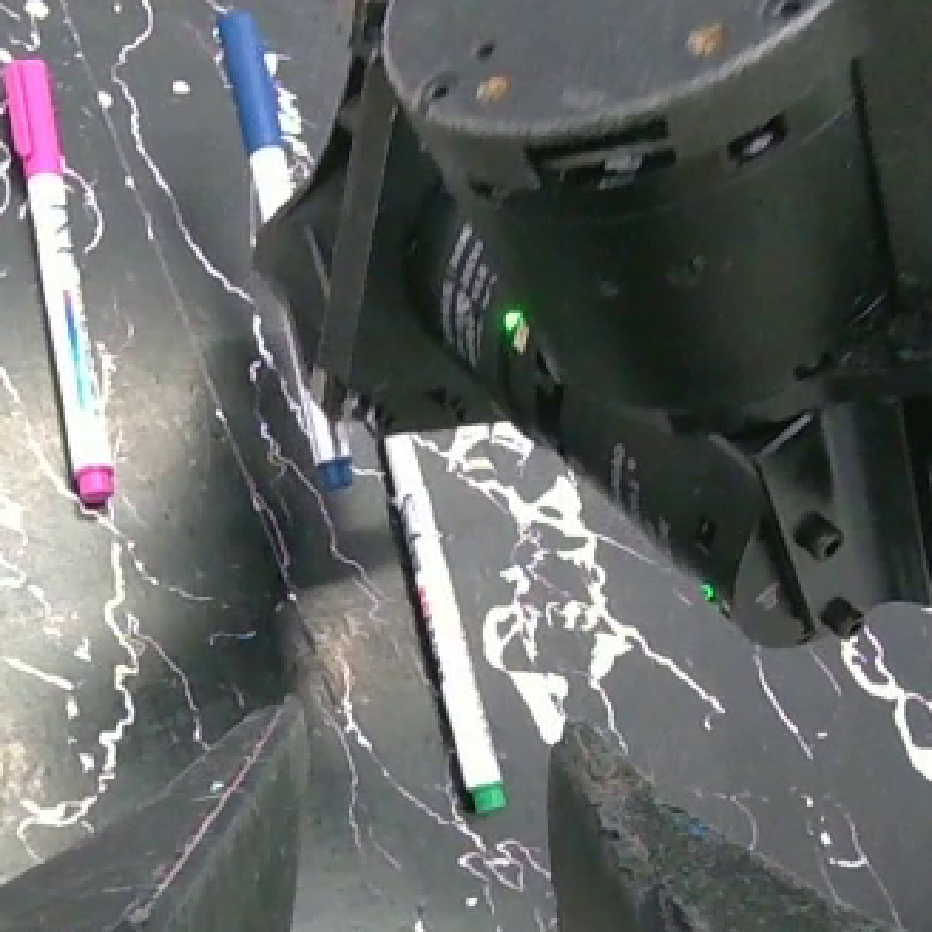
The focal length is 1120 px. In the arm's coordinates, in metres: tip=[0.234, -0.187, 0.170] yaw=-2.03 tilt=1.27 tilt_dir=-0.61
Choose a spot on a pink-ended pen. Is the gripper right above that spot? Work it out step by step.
Pink-ended pen: at (29, 78)
Where the gripper would land: (159, 869)
Offset right in the image ≈ -0.064 m
Offset up in the image ≈ 0.224 m
Image right, in the arm's axes = (cos(yaw), sin(yaw)) = (cos(-2.03), sin(-2.03)) = (-0.443, -0.896)
Image up, in the arm's axes = (-sin(yaw), cos(yaw)) = (0.896, -0.443)
Move = offset right × image right + offset up × image up = -0.064 × (-0.443, -0.896) + 0.224 × (0.896, -0.443) = (0.229, -0.042) m
New position = tip + move = (0.234, -0.187) + (0.229, -0.042) = (0.463, -0.229) m
Distance to move = √(0.229² + (-0.042)²) = 0.233 m
Lined up (within 0.02 m)? 0.233 ≥ 0.02, so no
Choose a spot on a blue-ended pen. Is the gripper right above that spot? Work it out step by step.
Blue-ended pen: at (242, 49)
Where the gripper would land: (159, 869)
Offset right in the image ≈ -0.007 m, after correcting for the viewing angle (in raw pixels, the point is right of the landing spot)
Offset up in the image ≈ 0.235 m
Image right, in the arm's axes = (cos(yaw), sin(yaw)) = (cos(-2.03), sin(-2.03)) = (-0.443, -0.896)
Image up, in the arm's axes = (-sin(yaw), cos(yaw)) = (0.896, -0.443)
Move = offset right × image right + offset up × image up = -0.007 × (-0.443, -0.896) + 0.235 × (0.896, -0.443) = (0.214, -0.098) m
New position = tip + move = (0.234, -0.187) + (0.214, -0.098) = (0.448, -0.285) m
Distance to move = √(0.214² + (-0.098)²) = 0.235 m
Lined up (within 0.02 m)? 0.235 ≥ 0.02, so no
